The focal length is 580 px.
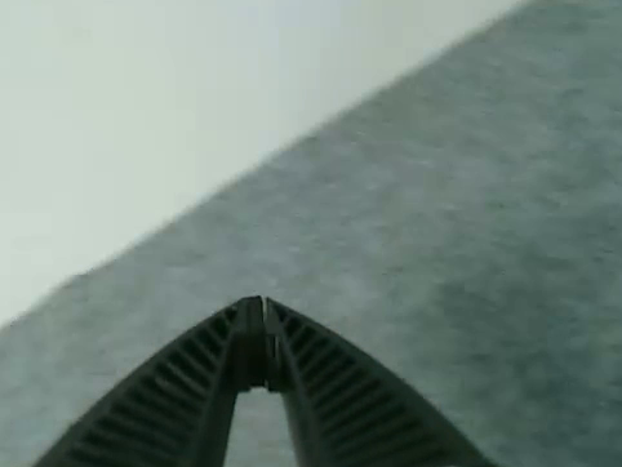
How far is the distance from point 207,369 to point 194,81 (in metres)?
0.297

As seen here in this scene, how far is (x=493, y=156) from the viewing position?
347 mm

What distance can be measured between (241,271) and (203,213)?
0.223 feet

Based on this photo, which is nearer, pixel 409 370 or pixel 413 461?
pixel 413 461

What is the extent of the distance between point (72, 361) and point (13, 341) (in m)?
0.065

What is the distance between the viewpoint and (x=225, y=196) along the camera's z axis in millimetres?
416

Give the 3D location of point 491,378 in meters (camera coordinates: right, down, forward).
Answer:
(0.084, 0.068, 0.277)

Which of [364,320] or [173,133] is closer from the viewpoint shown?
[364,320]

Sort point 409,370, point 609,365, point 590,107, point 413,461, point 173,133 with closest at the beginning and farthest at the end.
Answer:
point 413,461
point 609,365
point 409,370
point 590,107
point 173,133

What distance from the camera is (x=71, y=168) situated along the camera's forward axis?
0.383 meters

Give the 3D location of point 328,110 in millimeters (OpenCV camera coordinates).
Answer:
(13, -89, 417)

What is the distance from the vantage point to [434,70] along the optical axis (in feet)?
1.340

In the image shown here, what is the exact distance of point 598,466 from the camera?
243 mm

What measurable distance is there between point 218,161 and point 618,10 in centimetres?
28.1

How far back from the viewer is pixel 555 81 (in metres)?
0.361

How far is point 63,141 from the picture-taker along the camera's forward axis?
36.9cm

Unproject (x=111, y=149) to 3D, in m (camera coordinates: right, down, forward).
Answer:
(-0.132, -0.056, 0.383)

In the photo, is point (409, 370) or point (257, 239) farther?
point (257, 239)

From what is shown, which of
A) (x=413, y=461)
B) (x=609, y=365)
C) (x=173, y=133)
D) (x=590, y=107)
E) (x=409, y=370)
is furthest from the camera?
(x=173, y=133)

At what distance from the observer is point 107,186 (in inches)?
15.67

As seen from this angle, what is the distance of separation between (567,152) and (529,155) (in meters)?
0.019

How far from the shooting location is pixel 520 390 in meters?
0.270

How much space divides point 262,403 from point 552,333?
0.493 ft
